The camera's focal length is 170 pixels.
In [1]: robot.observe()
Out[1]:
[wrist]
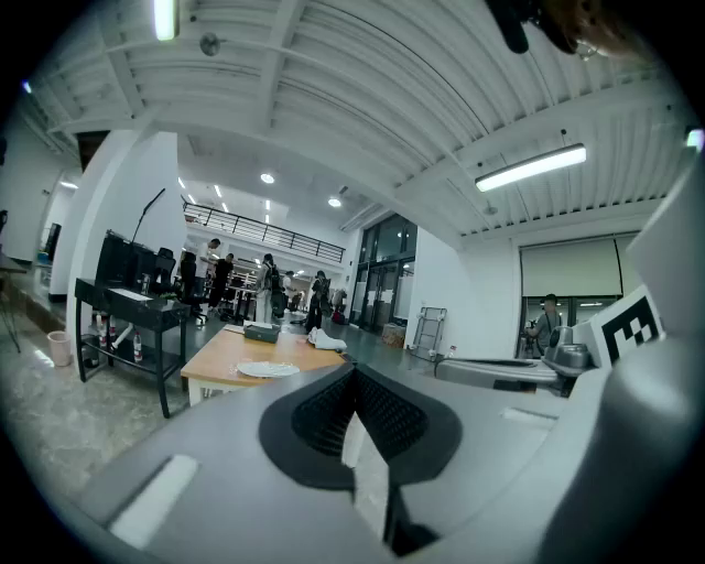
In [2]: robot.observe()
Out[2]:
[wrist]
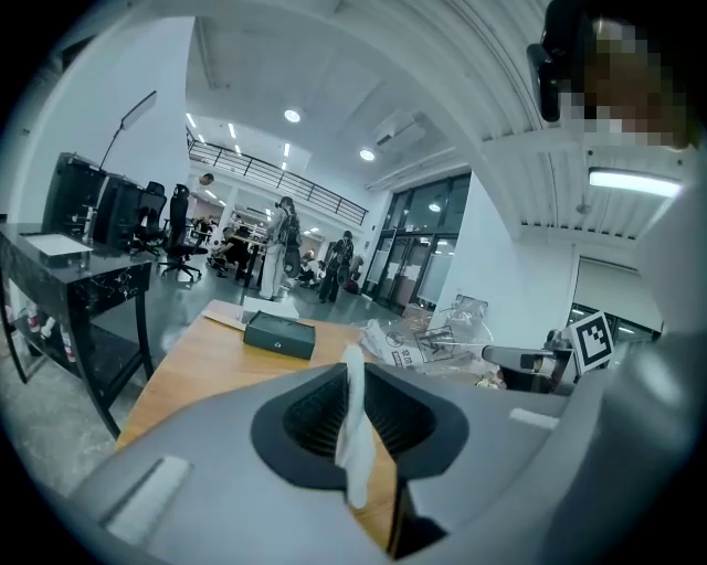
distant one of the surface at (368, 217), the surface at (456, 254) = the surface at (368, 217)
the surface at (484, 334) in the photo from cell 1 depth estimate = 240 cm
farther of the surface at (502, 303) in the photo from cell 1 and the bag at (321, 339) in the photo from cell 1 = the surface at (502, 303) in the photo from cell 1
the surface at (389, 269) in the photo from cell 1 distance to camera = 562 cm
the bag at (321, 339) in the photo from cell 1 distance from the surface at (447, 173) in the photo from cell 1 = 216 cm
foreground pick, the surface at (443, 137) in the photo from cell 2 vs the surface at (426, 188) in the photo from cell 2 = the surface at (443, 137) in the photo from cell 2
